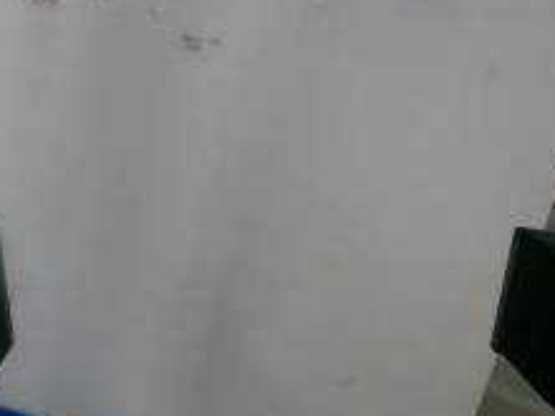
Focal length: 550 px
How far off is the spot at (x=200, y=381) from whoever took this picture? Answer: 250 mm
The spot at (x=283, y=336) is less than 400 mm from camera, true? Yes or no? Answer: yes
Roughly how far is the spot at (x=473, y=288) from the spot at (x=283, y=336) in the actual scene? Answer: 84 mm
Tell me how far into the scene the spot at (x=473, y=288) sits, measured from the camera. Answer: 250 mm
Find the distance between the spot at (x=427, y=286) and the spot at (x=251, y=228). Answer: 81 mm
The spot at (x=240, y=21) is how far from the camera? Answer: 230 mm
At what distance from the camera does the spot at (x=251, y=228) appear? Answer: 242 mm
